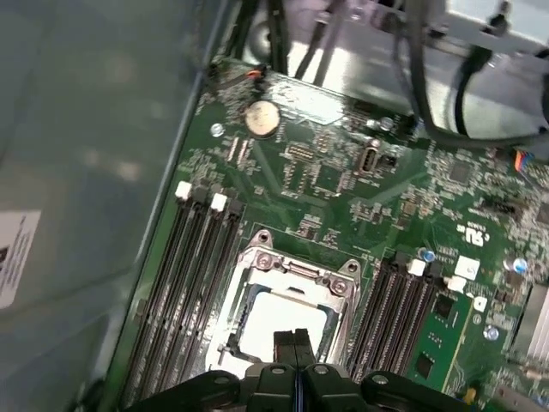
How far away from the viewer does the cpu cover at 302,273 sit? 19.9 cm.
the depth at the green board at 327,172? 20.3 cm.
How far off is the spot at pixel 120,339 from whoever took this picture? 20.2 cm.
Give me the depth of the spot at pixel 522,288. 20.4 cm.
